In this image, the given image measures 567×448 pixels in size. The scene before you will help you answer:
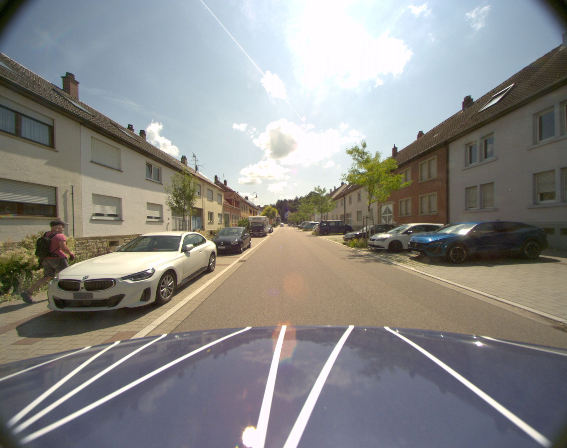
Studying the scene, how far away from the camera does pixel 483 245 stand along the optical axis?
23.3 feet

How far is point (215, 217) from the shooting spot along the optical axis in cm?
2686

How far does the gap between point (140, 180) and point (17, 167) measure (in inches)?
242

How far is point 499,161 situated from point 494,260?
278 inches

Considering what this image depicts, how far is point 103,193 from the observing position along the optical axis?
35.1 feet

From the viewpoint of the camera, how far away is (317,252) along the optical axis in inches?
448

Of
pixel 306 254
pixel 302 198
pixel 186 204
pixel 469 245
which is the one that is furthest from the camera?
pixel 302 198

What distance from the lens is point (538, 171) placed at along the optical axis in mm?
9465

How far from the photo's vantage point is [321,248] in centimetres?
1331

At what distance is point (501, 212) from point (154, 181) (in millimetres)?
22485

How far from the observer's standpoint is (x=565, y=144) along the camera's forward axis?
27.9 ft

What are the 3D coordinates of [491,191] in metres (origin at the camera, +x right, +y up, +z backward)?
(12.22, 2.05, -11.78)

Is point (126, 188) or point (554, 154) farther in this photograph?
point (126, 188)

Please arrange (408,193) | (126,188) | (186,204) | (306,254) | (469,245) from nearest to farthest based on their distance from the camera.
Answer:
(469,245), (186,204), (306,254), (126,188), (408,193)

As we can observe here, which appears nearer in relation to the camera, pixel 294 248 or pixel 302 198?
pixel 294 248

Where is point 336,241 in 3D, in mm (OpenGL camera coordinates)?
(4512, -1349, -17206)

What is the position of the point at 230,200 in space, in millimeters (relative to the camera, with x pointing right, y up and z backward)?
(-9567, 4560, -35145)

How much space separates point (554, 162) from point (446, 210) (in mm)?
6168

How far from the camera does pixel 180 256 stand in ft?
16.4

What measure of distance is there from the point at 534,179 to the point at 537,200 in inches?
41.1

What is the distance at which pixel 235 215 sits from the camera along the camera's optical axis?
119 feet

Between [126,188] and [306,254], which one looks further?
[126,188]

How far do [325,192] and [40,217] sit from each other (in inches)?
1081
